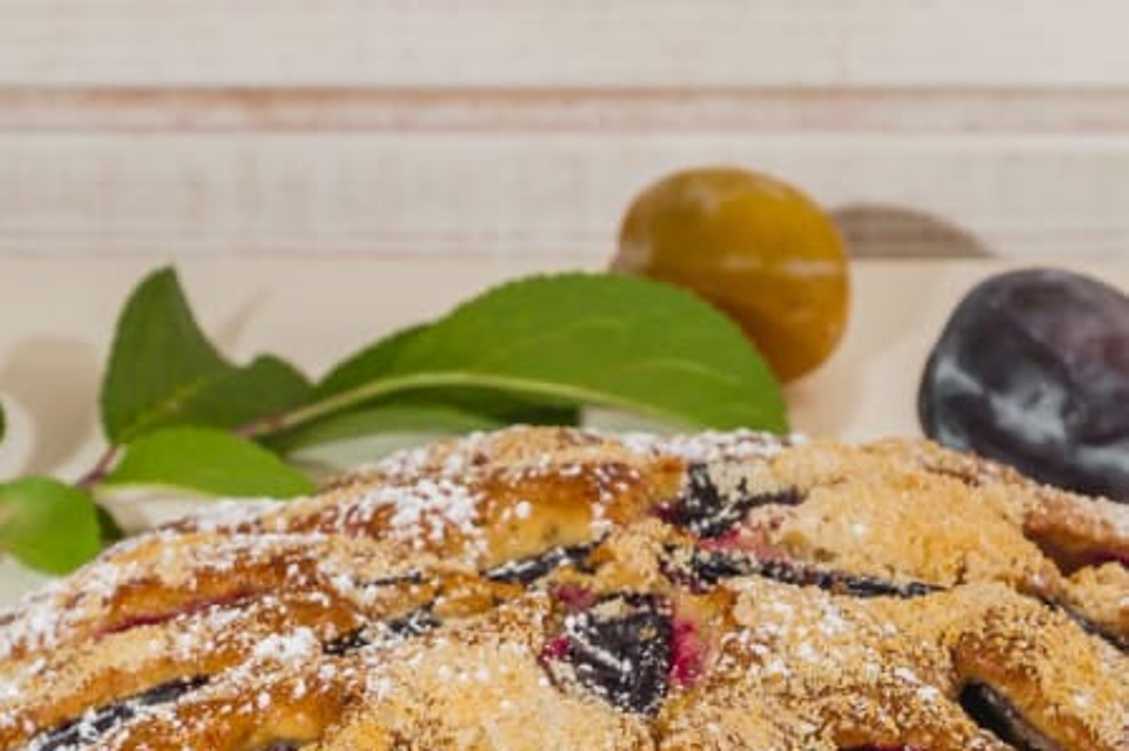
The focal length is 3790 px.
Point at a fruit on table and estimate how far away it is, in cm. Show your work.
Pixel: (747, 258)
Edge pixels: (641, 192), (842, 321)
Size in the image = sqrt((842 - 641)^2 + (321 - 192)^2) = 239 px
Real size: about 5.8 cm
Depth = focal length * real size / size in the image = 3790 * 5.8 / 239 = 92.0 cm
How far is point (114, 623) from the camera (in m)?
0.691
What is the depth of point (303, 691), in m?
0.636
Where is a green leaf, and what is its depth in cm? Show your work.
Pixel: (573, 354)
Edge pixels: (341, 364), (769, 369)
Size in the image = sqrt((769 - 341)^2 + (369 - 364)^2) = 428 px
Real size: about 9.5 cm
Depth = focal length * real size / size in the image = 3790 * 9.5 / 428 = 84.1 cm
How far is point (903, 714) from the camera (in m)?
0.617
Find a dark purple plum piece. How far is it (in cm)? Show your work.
Pixel: (797, 575)
Edge pixels: (689, 563), (933, 590)
Size in the image = sqrt((933 - 689)^2 + (590 - 563)^2) = 245 px
Real size: about 4.3 cm
Depth = focal length * real size / size in the image = 3790 * 4.3 / 245 = 66.5 cm
